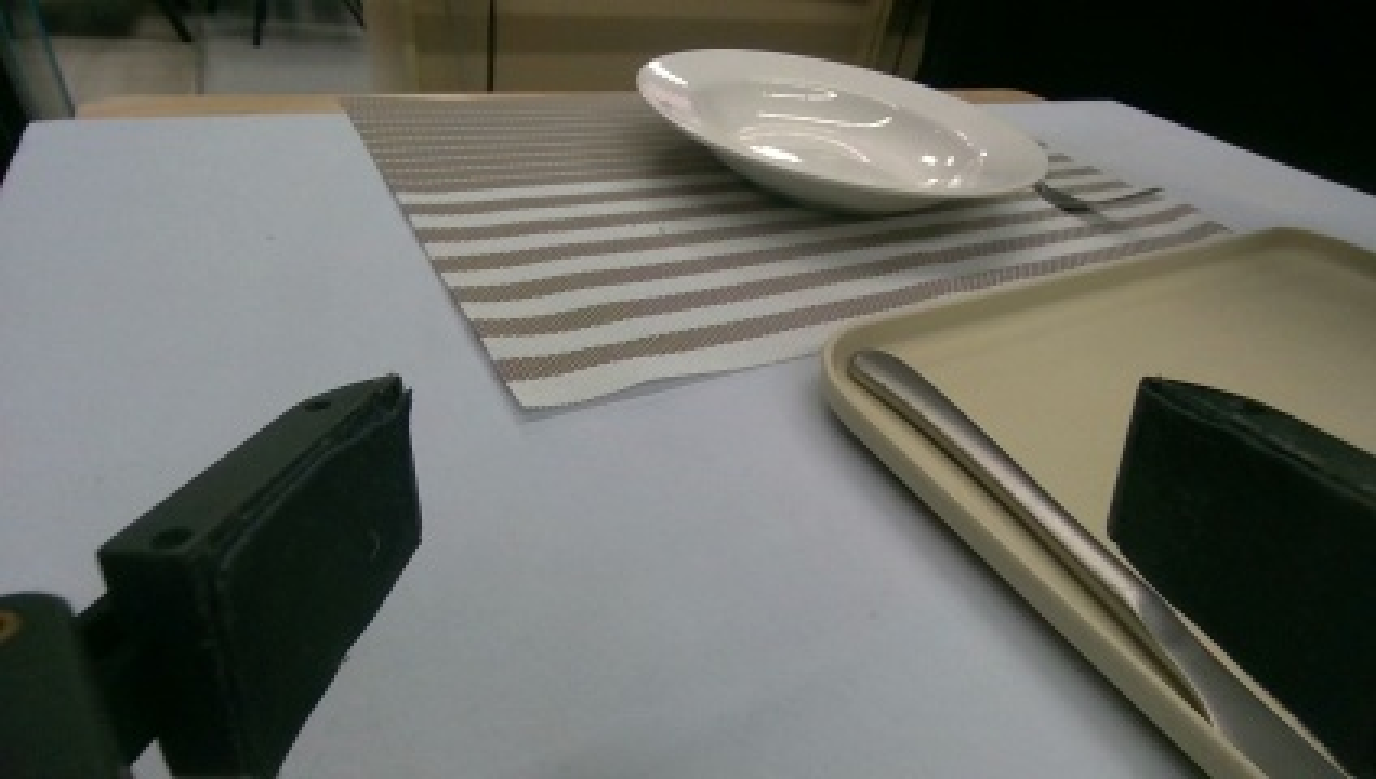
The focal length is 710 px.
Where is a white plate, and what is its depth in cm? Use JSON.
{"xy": [838, 134], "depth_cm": 42.2}
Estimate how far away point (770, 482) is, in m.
0.19
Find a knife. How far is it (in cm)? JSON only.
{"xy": [903, 394], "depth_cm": 21.9}
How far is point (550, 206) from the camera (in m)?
0.31
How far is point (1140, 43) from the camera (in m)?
1.21
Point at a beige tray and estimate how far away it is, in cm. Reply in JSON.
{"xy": [1241, 316], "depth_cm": 31.8}
